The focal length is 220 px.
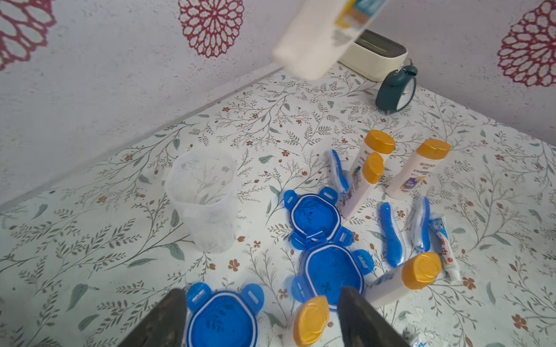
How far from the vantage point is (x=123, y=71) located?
377 millimetres

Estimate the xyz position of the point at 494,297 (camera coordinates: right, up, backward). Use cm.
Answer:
(30.3, -16.3, -32.0)

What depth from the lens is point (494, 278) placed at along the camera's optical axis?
0.337m

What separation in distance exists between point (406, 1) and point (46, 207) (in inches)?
37.66

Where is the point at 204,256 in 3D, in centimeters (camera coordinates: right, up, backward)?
(-11.1, -11.7, -32.2)

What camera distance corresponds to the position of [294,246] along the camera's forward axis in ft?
1.106

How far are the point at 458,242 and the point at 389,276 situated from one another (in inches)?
8.04

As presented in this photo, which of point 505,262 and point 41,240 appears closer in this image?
point 41,240

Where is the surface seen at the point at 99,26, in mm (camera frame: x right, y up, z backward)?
(-272, 211, -322)

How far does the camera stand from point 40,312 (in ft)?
0.865

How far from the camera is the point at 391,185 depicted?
41.4 cm

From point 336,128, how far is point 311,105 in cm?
9.7

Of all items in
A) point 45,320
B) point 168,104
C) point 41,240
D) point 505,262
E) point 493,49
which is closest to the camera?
point 45,320

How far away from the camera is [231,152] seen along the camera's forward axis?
448 mm

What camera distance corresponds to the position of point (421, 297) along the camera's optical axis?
31.2 cm

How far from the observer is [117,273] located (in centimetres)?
29.8

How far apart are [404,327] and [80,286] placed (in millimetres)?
432

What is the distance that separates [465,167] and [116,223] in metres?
0.679

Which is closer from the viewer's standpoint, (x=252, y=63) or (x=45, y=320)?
(x=45, y=320)

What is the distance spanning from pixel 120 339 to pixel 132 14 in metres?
0.443

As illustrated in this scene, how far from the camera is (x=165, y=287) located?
293mm

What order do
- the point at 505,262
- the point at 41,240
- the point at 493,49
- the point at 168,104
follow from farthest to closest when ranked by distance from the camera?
the point at 493,49, the point at 168,104, the point at 505,262, the point at 41,240

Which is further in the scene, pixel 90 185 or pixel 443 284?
pixel 90 185
